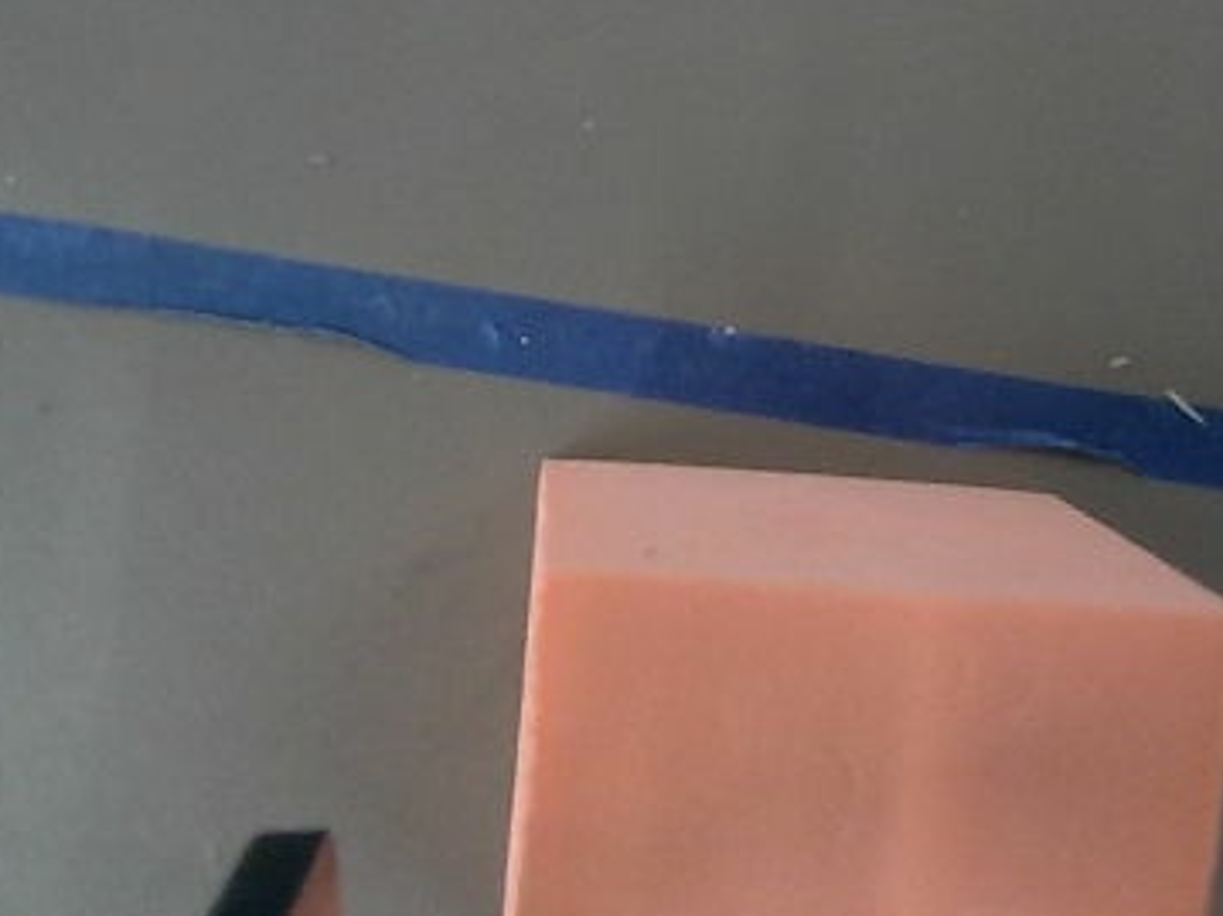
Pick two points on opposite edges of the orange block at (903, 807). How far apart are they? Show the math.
True span ≈ 5.9 cm
Edge pixels: (518, 778), (1218, 831)
Apparent span = sqrt((1218 - 518)^2 + (831 - 778)^2) = 702 px
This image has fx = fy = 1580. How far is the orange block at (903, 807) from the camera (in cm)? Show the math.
Depth = focal length * true span / apparent span = 1580 * 5.9 / 702 = 13.3 cm
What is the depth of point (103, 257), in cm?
18.4
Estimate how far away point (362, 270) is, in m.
0.186
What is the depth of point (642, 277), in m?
0.188
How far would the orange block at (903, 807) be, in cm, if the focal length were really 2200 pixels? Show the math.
Depth = focal length * true span / apparent span = 2200 * 5.9 / 702 = 18.5 cm
